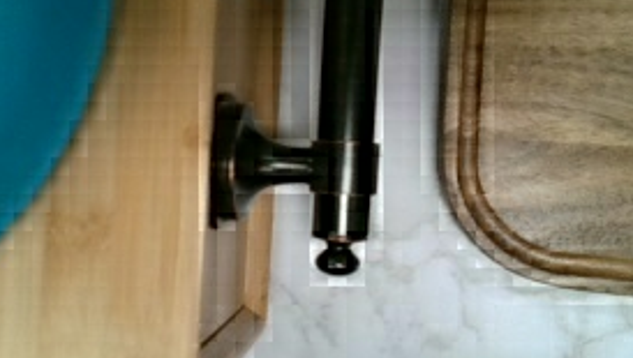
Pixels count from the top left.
- Distance of the handle near (349, 72) from the lens? Measure in cm.
- About 25.4 centimetres
- Pixel (199, 160) closer than 10 centimetres to the lens?
- No
- distance from the handle near (349, 72) to pixel (280, 324)? Measure in cm.
- About 15.0 centimetres
- For this image, determine the depth of pixel (31, 294). Measure in cm.
- About 22.9 centimetres
- Pixel (421, 38) is how far from the camera? Measure in cm.
- About 33.6 centimetres
- quick q: pixel (410, 26) under 26 centimetres from the cam?
- No
